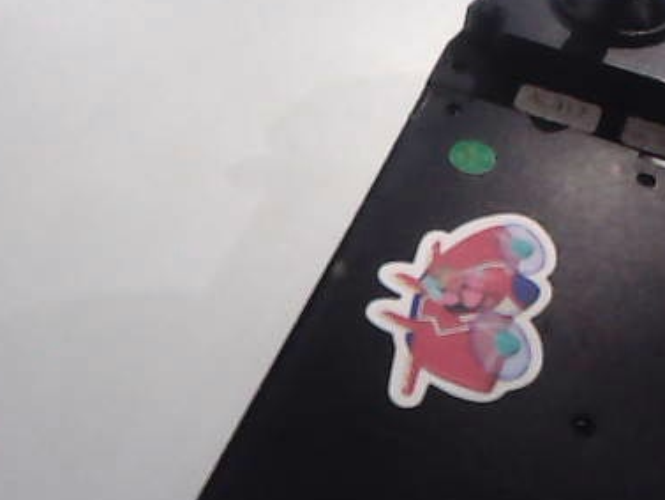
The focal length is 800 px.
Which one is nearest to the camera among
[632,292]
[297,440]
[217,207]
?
[297,440]

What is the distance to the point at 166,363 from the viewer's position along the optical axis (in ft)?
0.54

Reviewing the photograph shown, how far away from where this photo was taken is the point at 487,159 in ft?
0.58

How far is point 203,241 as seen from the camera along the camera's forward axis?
0.603 ft

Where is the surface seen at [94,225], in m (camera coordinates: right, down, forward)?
(-0.053, -0.005, 0.180)

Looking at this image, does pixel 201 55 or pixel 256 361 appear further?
pixel 201 55

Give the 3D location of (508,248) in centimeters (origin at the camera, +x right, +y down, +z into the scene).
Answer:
(3.6, 0.0, 16.2)

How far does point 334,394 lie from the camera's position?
137mm

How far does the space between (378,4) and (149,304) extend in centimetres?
12.5

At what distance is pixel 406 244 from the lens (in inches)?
6.30

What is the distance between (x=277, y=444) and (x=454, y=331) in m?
0.04

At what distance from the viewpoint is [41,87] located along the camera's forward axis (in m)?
0.20

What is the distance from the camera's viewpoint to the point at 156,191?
189 millimetres

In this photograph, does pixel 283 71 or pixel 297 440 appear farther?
pixel 283 71

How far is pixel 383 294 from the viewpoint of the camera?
0.497 ft

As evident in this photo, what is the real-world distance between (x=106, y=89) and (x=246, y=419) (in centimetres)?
10.6

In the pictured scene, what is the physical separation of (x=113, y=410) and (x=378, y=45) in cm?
13.2

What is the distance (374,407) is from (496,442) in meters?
0.02

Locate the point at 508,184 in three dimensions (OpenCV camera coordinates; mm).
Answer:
(38, -14, 174)

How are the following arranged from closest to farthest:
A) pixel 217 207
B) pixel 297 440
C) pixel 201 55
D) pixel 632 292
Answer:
pixel 297 440 < pixel 632 292 < pixel 217 207 < pixel 201 55

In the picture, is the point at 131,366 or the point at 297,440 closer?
the point at 297,440

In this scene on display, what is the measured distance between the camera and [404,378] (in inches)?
5.53

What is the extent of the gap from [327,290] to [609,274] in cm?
5.8
